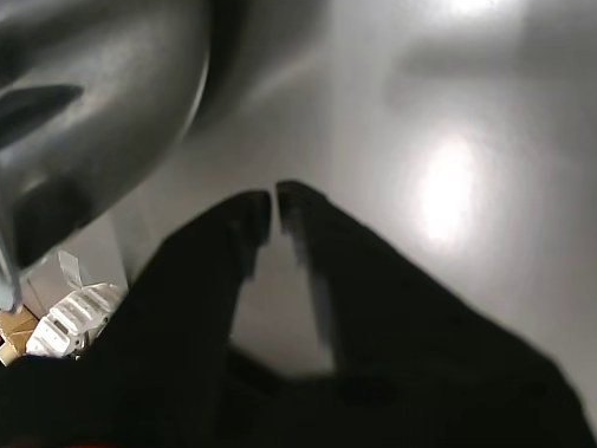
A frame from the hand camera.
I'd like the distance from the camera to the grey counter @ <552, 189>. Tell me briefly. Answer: The grey counter @ <552, 189> sits 0.131 meters from the camera.
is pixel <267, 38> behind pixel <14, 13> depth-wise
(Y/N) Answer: Y.
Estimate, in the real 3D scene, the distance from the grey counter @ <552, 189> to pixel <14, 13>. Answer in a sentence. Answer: The segment joining the grey counter @ <552, 189> and pixel <14, 13> has a length of 0.145 meters.
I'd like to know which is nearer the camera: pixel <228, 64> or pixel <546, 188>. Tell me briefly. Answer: Depth-wise, of pixel <228, 64> and pixel <546, 188>, the nearer is pixel <546, 188>.
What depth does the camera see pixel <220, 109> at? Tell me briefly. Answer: By my estimate, pixel <220, 109> is 0.192 meters from the camera.
